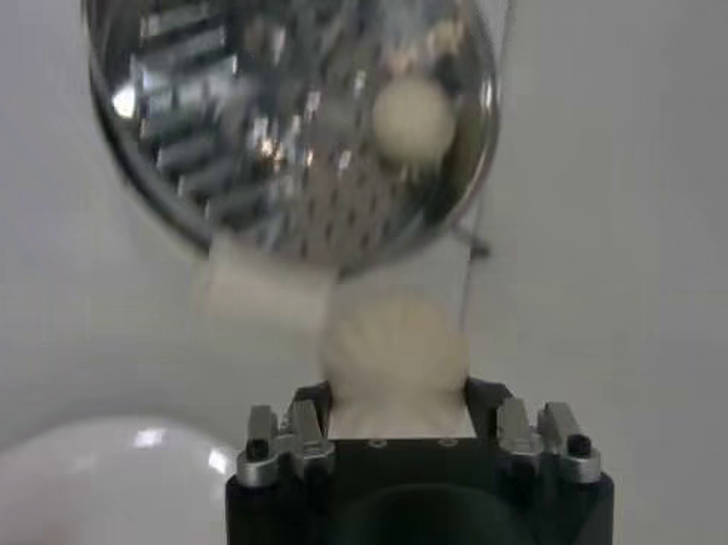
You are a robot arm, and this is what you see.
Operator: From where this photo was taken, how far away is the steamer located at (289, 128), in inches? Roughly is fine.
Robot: 16 in.
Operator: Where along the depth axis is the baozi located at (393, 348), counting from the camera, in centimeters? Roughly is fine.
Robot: 20 cm.
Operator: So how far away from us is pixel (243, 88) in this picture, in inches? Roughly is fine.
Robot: 15 in.
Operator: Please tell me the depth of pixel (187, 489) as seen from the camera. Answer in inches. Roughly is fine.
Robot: 18 in.
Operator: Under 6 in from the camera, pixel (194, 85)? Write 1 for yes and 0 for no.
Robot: 0
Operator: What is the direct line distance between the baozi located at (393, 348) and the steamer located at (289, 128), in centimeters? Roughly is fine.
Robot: 25 cm.
